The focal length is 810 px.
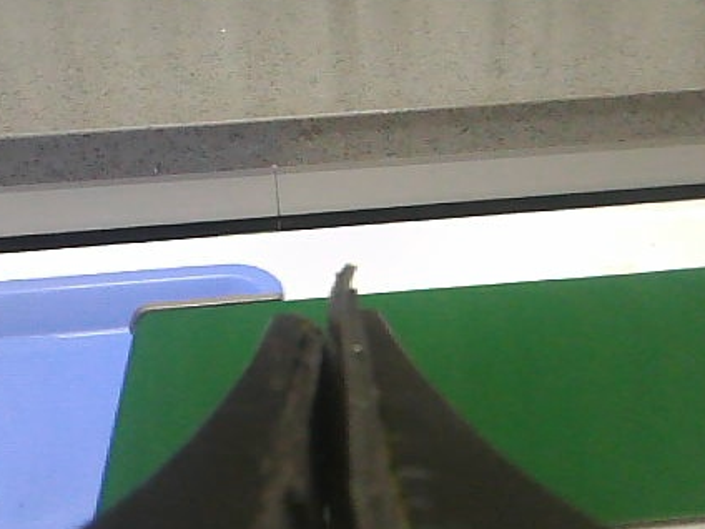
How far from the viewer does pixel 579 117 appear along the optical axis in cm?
58.2

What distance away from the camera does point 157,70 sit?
64.4 centimetres

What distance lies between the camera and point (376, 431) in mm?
80

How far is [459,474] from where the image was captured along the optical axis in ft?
0.240

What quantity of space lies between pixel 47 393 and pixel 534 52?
0.445m

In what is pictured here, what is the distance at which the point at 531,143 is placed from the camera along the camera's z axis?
1.953 feet

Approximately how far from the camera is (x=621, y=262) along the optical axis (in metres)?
0.576

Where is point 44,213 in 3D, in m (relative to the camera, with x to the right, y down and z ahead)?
(-0.230, -0.038, 0.601)

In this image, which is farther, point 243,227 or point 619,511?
point 243,227

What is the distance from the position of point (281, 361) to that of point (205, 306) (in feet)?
1.125

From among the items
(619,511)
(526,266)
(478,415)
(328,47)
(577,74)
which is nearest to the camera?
(619,511)

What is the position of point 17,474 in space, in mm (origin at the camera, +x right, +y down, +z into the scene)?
(-174, 108, 434)

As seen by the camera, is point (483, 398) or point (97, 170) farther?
point (97, 170)

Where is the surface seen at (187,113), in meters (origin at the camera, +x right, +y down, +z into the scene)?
(-0.119, -0.108, 0.574)

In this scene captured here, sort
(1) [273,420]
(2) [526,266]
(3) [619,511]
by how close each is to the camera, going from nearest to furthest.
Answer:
(1) [273,420] < (3) [619,511] < (2) [526,266]

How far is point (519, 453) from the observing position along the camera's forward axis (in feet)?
1.153

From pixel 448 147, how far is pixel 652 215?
165mm

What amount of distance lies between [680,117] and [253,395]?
1.864 feet

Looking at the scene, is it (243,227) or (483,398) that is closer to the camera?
(483,398)

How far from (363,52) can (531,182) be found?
6.99 inches

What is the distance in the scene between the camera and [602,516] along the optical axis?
0.323m

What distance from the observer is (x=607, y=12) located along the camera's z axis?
73.3 centimetres
